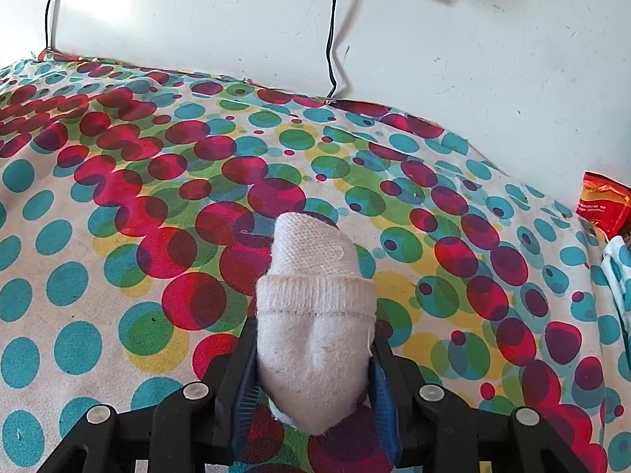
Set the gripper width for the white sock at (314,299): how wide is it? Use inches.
My estimate is 1.4 in.
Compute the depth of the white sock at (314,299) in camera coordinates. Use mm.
I'd estimate 101 mm.
